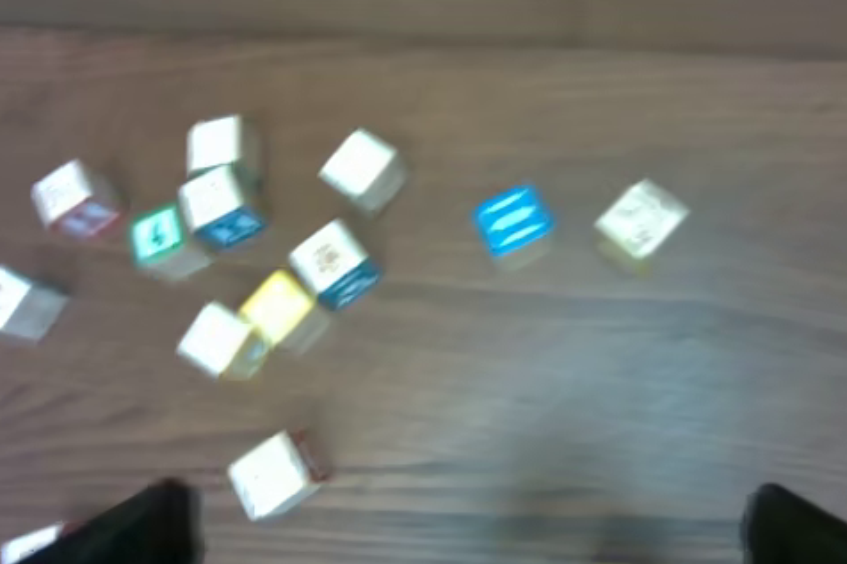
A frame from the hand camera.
**Question:** If the pale printed cube at x=365, y=169 stays put, must the gripper move to the right to align with it?
1. Yes
2. No
**Answer:** 2. No

**Question:** which direction does the blue-faced cube at x=511, y=216 need to be dragged to reach the numbered cube at x=13, y=308, right or left?
1. right
2. left
**Answer:** 2. left

**Question:** Image question: is the blue-faced cube at x=511, y=216 up or down from the numbered cube at x=13, y=308?
1. down
2. up
**Answer:** 2. up

